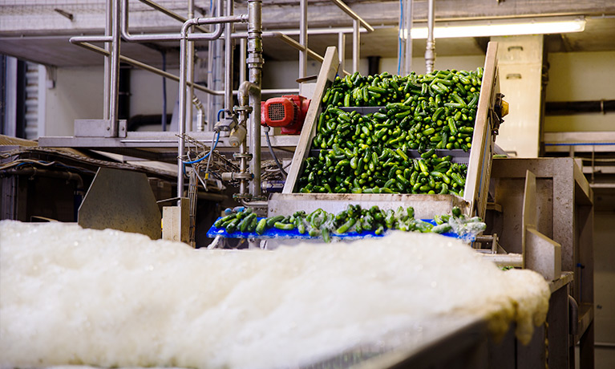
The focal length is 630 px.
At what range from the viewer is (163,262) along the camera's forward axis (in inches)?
62.1

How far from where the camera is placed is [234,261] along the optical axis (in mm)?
1550

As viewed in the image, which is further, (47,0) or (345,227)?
(47,0)

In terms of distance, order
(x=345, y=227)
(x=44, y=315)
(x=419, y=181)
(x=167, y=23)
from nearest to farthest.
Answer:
(x=44, y=315)
(x=345, y=227)
(x=419, y=181)
(x=167, y=23)

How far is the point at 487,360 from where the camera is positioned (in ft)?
4.41

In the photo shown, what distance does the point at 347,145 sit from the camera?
165 inches

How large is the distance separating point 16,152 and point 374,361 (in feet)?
14.4

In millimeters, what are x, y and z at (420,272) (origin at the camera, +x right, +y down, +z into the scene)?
(239, 186, 1331)

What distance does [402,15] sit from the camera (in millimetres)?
6426

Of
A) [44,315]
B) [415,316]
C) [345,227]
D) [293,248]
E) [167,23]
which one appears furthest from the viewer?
[167,23]

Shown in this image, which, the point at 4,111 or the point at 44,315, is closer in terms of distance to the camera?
the point at 44,315

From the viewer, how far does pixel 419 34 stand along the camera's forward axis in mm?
7816

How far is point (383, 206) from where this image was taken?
11.4 ft

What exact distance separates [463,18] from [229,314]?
780 cm

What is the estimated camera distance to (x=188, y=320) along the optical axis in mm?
1297

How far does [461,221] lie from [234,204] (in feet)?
16.4

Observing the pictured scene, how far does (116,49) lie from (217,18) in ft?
3.35

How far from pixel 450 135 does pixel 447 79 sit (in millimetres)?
524

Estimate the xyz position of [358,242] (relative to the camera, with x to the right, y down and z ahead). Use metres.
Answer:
(0.13, 0.15, 1.63)

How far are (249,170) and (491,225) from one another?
5.68ft

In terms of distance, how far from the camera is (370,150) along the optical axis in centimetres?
412

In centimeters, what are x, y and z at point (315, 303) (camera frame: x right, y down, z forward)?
(2, 23, 120)

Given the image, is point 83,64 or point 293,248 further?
point 83,64
